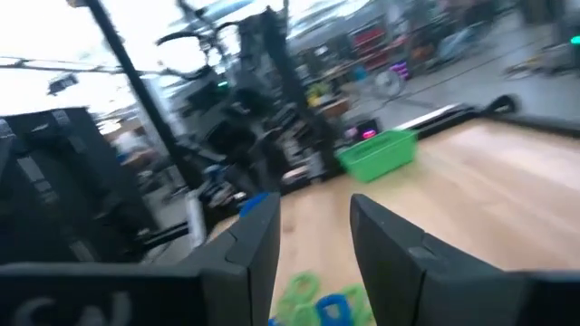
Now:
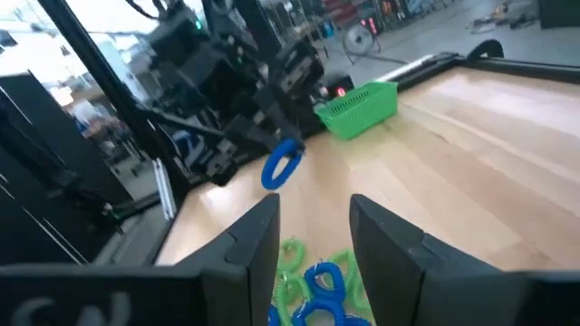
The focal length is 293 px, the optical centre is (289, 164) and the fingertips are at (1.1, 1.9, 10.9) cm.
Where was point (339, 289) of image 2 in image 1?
[345, 318]
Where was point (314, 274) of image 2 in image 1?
[324, 304]
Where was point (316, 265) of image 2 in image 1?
[327, 296]
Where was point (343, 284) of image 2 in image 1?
[349, 315]
